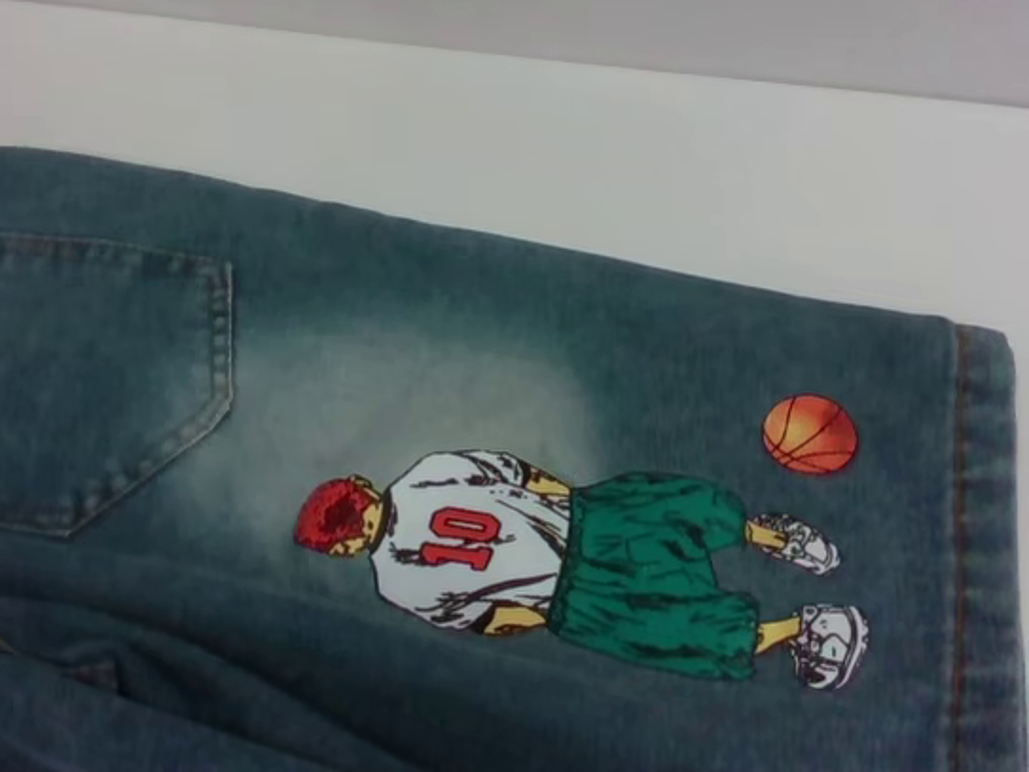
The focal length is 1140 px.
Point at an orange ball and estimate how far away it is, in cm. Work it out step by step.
Location: (812, 439)
Edges: (764, 434), (855, 434)
Span in the image = 855 − 764 = 91 px
Physical span ≈ 2.6 cm
Depth = focal length × physical span ÷ span in the image = 1140 × 2.6 ÷ 91 = 32.6 cm
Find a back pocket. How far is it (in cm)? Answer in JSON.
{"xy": [54, 368], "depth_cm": 39.7}
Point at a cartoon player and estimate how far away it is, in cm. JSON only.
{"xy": [482, 545], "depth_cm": 34.0}
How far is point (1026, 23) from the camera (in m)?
0.403
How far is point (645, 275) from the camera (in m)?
0.393
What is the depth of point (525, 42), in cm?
47.5
